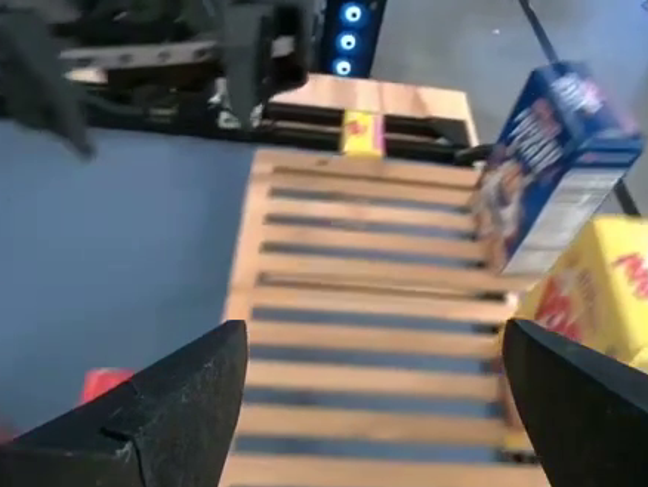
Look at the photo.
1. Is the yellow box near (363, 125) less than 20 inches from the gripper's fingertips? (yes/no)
Yes
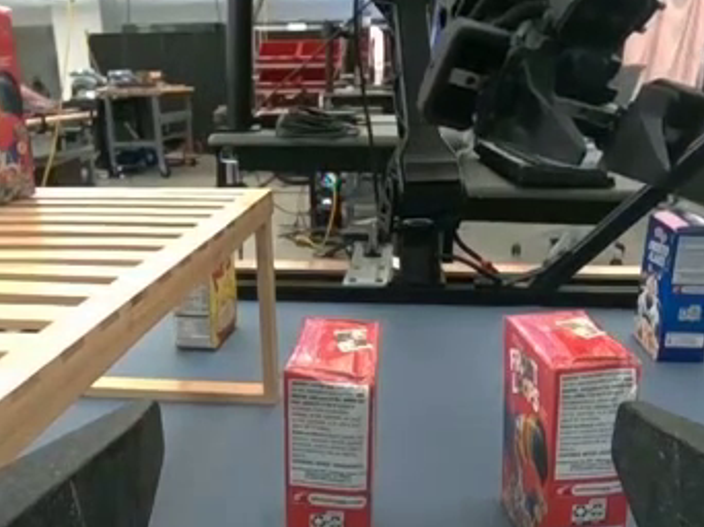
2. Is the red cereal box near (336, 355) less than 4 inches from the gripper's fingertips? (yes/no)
No
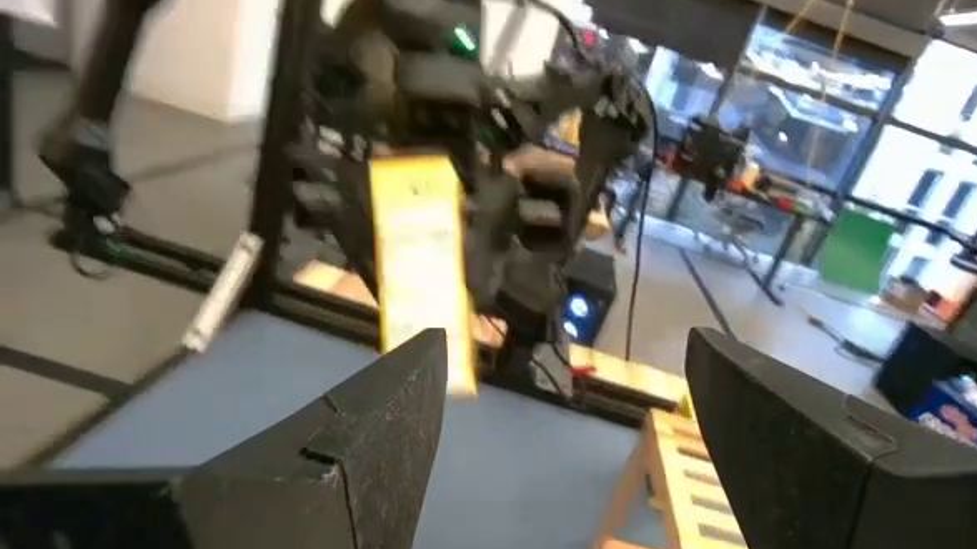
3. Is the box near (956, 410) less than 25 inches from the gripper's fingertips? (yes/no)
Yes
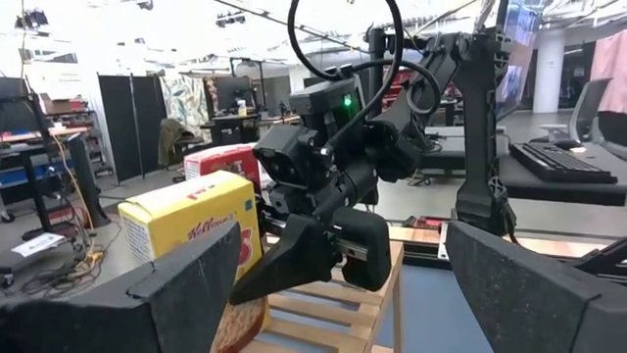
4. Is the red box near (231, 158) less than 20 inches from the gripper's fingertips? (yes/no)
Yes
